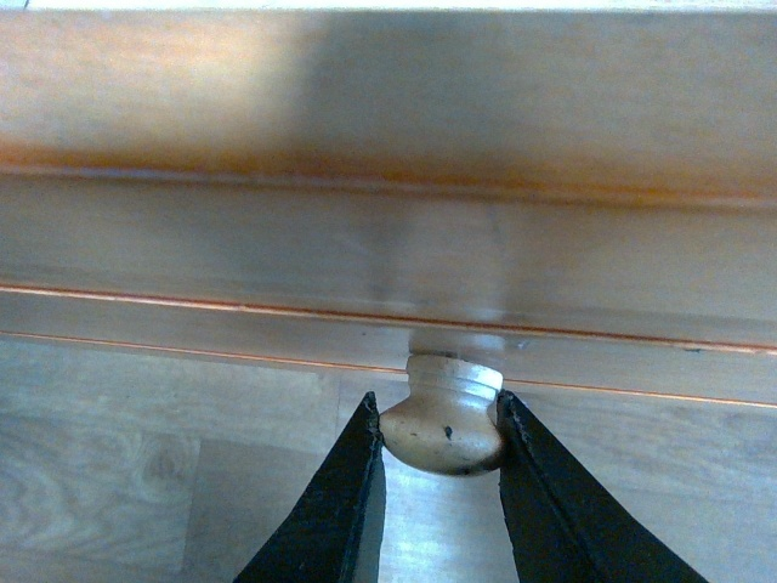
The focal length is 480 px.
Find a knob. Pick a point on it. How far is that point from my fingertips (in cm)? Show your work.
Where the fingertips would meet: pixel (427, 406), depth ≈ 10.0 cm
Knob: pixel (448, 391), depth ≈ 8.5 cm
Ahead = object depth − fingertip depth = 8.5 − 10.0 = -1.5 cm
Right of the fingertips ≈ 0.3 cm
Down from the fingertips ≈ -0.6 cm
Total distance = √(ahead² + right² + down²) = √((-1.5)² + 0.3² + (-0.6)²) = 1.6 cm
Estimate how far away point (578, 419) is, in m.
0.410
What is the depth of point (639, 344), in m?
0.078
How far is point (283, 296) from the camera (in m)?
0.077
